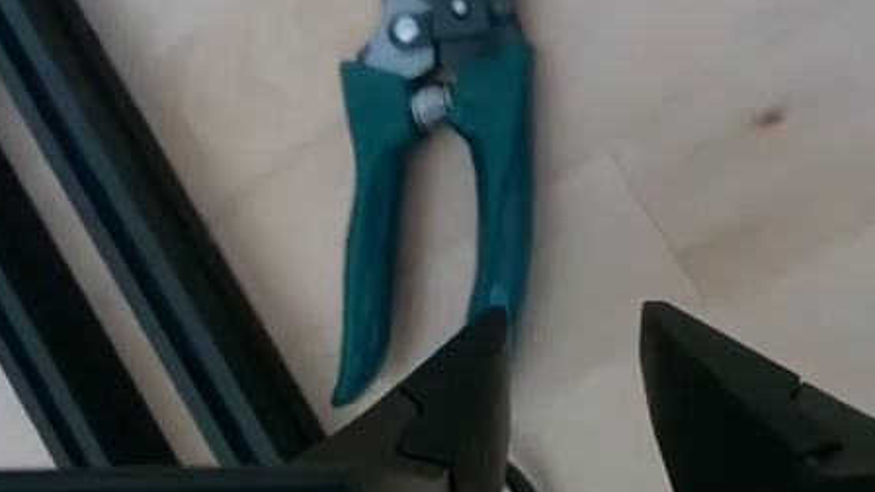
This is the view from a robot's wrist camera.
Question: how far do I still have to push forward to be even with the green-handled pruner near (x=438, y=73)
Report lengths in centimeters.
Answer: around 6.4 centimetres

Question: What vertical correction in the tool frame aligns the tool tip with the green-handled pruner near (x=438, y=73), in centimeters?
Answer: 3.5 centimetres up

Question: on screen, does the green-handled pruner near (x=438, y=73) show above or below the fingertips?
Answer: above

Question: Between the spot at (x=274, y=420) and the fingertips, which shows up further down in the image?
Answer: the spot at (x=274, y=420)

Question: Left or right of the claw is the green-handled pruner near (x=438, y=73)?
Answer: left

